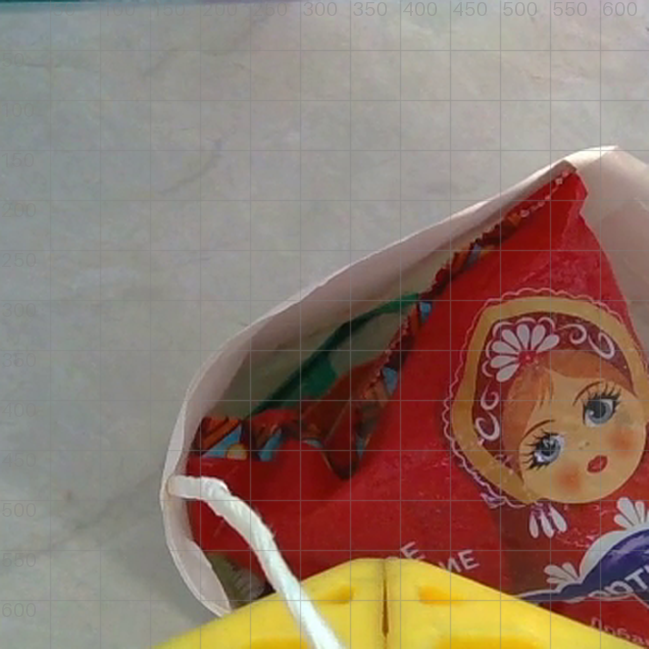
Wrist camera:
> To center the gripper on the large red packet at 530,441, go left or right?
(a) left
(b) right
b
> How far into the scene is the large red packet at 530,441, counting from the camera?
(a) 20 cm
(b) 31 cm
a
